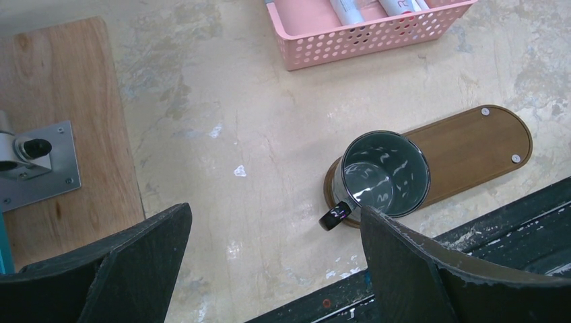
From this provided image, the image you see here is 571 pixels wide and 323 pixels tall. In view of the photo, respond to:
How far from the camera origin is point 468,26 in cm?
49.1

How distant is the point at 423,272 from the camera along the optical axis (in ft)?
0.258

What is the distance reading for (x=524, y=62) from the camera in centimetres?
47.3

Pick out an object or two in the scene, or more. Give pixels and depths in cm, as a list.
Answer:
- metal bracket [37, 165]: 35.1 cm
- wooden board [84, 87]: 41.3 cm
- tray [468, 151]: 39.4 cm

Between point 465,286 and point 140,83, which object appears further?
point 140,83

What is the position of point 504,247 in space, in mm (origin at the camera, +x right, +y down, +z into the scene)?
(285, 112, 382)

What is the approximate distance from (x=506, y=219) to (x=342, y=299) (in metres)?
0.253

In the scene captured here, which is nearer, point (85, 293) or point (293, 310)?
point (85, 293)

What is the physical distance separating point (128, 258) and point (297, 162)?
326 millimetres

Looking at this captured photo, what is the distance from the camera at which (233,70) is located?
446 mm

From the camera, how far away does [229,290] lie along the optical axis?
35.6cm

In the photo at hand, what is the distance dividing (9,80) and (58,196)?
0.651 ft

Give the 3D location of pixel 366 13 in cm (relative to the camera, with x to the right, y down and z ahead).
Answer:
(13.0, -25.2, 48.5)

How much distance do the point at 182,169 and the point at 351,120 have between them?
9.85 inches

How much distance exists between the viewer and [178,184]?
391mm

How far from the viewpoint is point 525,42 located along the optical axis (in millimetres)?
486

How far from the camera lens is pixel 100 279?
2.99 inches

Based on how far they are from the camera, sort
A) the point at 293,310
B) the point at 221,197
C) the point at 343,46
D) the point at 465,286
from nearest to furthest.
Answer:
the point at 465,286
the point at 293,310
the point at 221,197
the point at 343,46
